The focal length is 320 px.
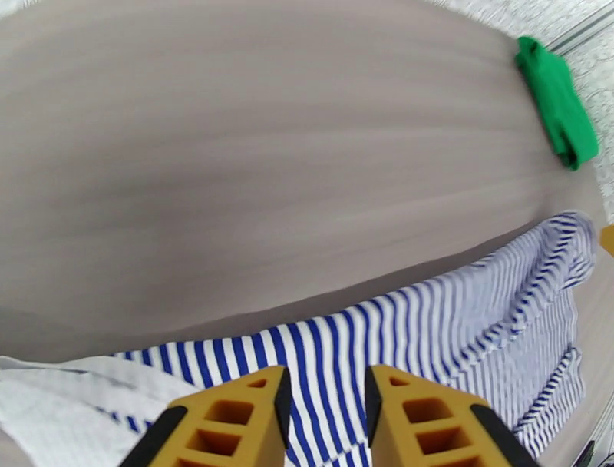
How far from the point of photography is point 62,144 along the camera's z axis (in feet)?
0.428

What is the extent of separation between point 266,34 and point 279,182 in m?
0.117

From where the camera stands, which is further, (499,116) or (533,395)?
(499,116)

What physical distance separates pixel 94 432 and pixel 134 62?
215 mm

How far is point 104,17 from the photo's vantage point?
0.152m

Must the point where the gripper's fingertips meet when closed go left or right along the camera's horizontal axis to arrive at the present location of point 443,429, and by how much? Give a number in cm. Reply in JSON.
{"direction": "right", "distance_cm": 2.5}

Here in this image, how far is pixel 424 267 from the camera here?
205 millimetres

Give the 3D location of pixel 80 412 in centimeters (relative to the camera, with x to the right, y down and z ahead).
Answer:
(-12.0, 9.3, 10.5)

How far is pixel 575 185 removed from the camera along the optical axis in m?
0.371

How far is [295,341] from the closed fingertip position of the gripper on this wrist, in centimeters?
6.9

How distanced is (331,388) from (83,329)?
135mm

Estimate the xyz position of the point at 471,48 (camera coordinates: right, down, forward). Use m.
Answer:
(0.195, -0.225, 0.319)

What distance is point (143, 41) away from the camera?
0.162 metres

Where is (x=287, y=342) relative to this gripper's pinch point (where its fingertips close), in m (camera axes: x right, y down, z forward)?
(-0.017, 0.009, 0.065)

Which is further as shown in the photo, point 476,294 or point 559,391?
point 559,391

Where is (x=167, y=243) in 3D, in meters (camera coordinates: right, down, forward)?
(-0.073, 0.007, 0.147)

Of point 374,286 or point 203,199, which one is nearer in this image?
point 203,199

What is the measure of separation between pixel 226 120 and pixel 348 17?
0.162m

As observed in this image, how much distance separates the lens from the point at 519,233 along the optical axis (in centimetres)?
26.4

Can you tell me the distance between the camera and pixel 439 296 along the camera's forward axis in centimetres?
20.2

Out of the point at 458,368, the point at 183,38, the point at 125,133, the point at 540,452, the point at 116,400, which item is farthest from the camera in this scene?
the point at 540,452

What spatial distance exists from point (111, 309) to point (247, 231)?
0.270 ft

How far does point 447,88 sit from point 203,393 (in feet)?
1.000

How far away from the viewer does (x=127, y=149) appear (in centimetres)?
14.7

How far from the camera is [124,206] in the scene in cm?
14.1

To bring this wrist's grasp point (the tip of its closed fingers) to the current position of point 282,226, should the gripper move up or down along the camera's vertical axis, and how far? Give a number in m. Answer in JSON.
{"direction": "up", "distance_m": 0.050}

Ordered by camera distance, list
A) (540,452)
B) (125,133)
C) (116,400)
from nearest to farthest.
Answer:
(116,400), (125,133), (540,452)
